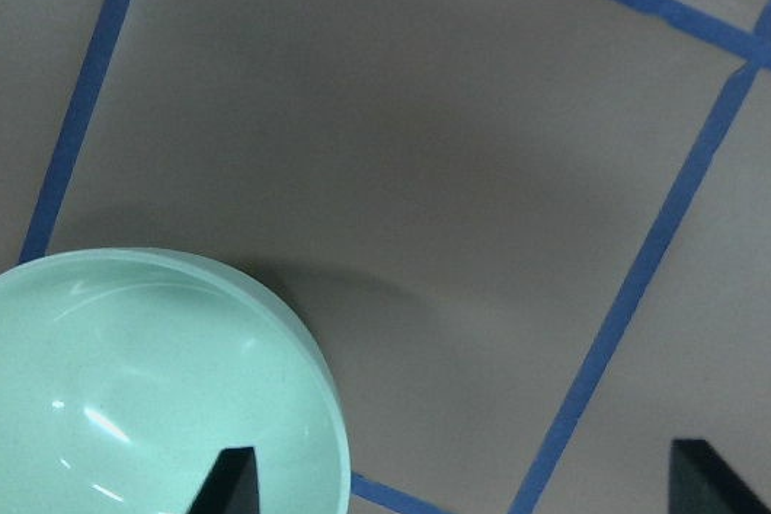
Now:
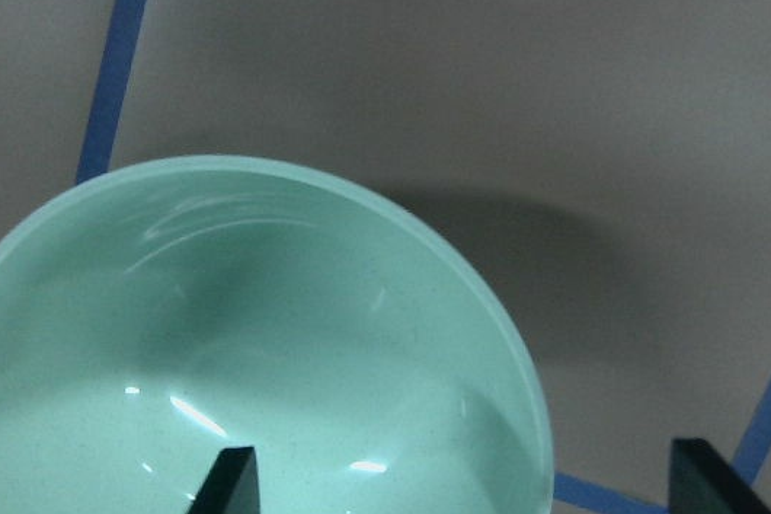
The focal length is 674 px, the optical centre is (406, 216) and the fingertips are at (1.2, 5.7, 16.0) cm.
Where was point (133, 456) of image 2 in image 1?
[54, 453]
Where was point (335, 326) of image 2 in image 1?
[222, 363]
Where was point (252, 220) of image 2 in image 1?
[162, 283]
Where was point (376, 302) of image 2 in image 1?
[250, 352]
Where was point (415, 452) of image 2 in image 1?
[274, 465]
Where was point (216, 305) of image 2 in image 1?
[128, 341]
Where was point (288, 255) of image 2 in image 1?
[188, 308]
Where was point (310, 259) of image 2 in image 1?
[205, 312]
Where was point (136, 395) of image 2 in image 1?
[60, 407]
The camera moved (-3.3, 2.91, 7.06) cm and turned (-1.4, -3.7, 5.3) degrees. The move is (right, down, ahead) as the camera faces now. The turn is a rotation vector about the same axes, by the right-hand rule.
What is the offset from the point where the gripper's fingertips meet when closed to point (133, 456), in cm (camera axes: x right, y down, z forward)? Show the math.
Match in image 1: (54, 453)
Lens distortion: small
Corrected for the turn = (54, 453) rotated by (1.4, 3.7, -5.3) degrees = (132, 456)
Parallax in x = 132 − 133 = -1 px, too small to triangulate
Depth by eye ≈ 20.4 cm
Right of the camera = (x − centre x) × depth ÷ focal length = (133 − 406) × 20.4 ÷ 674 = -8.3 cm
Down from the camera = (y − centre y) × depth ÷ focal length = (456 − 216) × 20.4 ÷ 674 = 7.3 cm
Offset = (right, down, depth) − fingertips = (-8.3, 7.3, 20.4) − (1.2, 5.7, 16.0) = (-9.5, 1.6, 4.4) cm
Between the fingers? no
